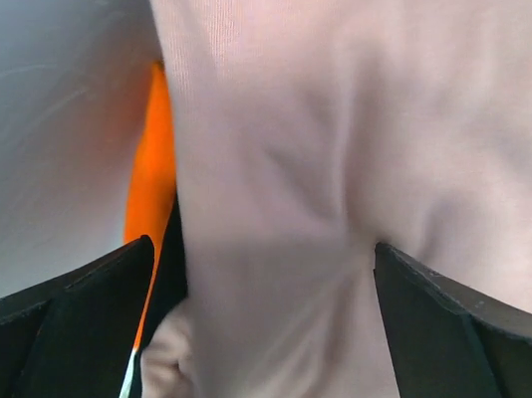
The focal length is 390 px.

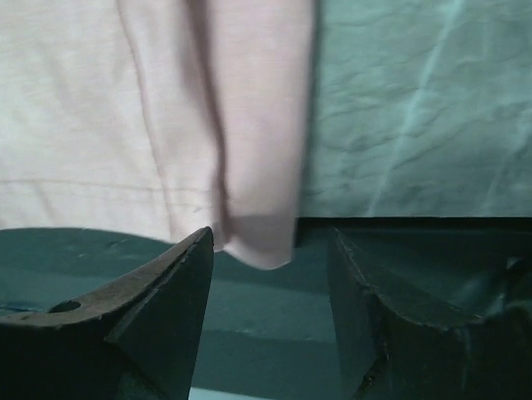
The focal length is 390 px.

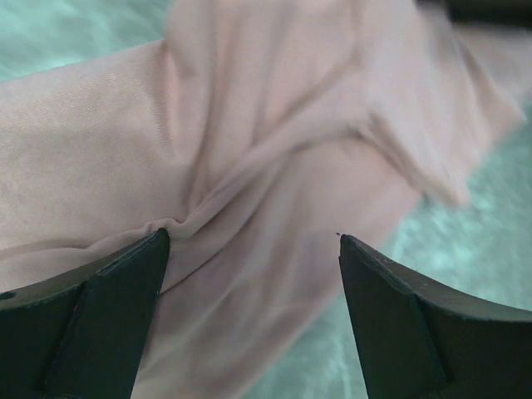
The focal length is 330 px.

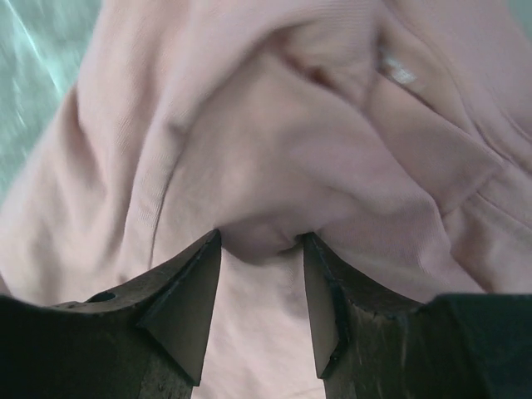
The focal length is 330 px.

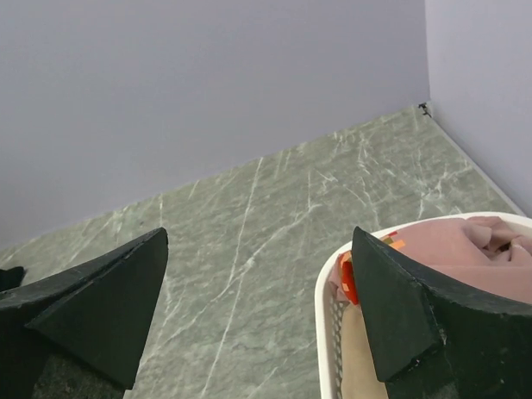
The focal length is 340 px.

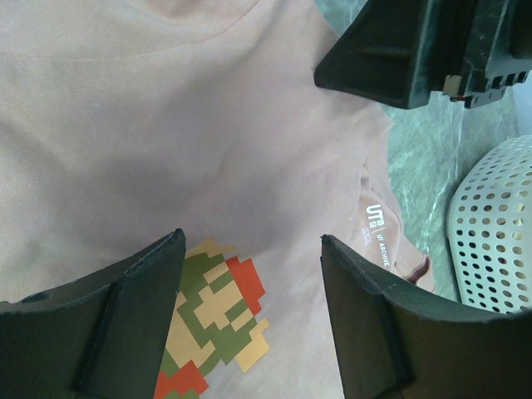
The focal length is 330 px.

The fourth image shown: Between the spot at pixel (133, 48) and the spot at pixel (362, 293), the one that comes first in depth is the spot at pixel (362, 293).
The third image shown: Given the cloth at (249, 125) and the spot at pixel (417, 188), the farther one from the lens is the spot at pixel (417, 188).
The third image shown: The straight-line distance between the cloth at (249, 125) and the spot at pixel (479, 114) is 18cm.
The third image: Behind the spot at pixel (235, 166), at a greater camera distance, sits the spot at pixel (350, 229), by 3cm.
